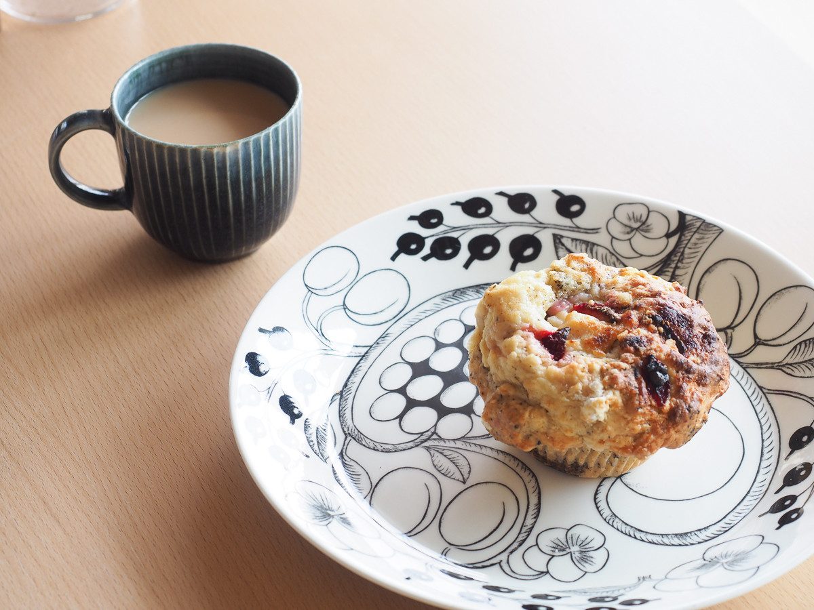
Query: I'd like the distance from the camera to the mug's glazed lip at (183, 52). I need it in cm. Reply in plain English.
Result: In this image, the depth of the mug's glazed lip at (183, 52) is roughly 44.9 cm.
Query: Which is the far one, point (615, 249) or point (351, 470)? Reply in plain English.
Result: Checking point (615, 249) against point (351, 470), the farther from the camera turns out to be point (615, 249).
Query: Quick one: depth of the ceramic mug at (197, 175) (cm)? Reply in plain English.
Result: Along the camera's viewing axis, the ceramic mug at (197, 175) is 41.1 cm out.
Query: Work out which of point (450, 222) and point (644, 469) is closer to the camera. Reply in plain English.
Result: Comparing point (450, 222) and point (644, 469), the smaller distance from the camera belongs to point (644, 469).
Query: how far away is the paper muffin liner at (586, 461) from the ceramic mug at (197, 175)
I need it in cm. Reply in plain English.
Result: Between the ceramic mug at (197, 175) and the paper muffin liner at (586, 461), the distance is 17.8 cm.
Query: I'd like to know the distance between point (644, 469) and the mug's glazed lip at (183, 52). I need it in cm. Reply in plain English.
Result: In the real scene, point (644, 469) and the mug's glazed lip at (183, 52) are separated by 24.7 cm, point to point.
